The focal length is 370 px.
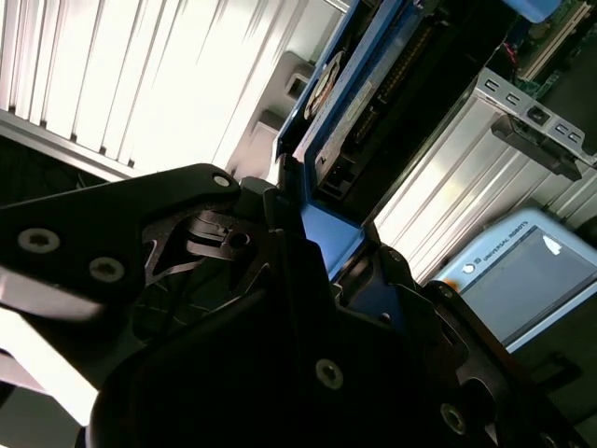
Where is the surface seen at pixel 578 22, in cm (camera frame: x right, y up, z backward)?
(30.3, 21.4, -39.3)

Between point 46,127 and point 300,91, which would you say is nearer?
point 300,91

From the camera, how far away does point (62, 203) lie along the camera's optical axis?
2.95 inches

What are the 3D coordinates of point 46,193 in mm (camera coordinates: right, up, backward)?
(-1010, 114, -1468)

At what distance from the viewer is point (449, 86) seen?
0.371 ft

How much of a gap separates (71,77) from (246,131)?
22.6 centimetres

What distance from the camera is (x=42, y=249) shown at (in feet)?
0.214

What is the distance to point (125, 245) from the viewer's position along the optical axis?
0.074m

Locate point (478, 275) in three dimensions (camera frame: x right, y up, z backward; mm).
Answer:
(278, -82, -562)

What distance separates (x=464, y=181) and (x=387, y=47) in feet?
1.482

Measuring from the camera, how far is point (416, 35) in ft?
0.367

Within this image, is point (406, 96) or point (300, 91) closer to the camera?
point (406, 96)

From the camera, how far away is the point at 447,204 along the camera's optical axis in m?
0.540

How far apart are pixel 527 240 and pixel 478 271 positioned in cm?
8.1

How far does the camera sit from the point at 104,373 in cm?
6.4

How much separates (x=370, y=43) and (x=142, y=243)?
4.11 inches

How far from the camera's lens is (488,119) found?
1.560 feet

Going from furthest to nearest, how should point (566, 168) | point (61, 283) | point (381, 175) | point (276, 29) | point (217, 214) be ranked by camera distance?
1. point (276, 29)
2. point (566, 168)
3. point (381, 175)
4. point (217, 214)
5. point (61, 283)

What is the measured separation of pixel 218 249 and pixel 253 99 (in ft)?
1.295

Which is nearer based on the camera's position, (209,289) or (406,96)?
(406,96)

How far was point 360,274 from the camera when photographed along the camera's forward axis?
0.131 metres

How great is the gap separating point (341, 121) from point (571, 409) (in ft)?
9.110

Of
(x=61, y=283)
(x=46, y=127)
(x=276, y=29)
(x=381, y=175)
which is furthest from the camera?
(x=46, y=127)
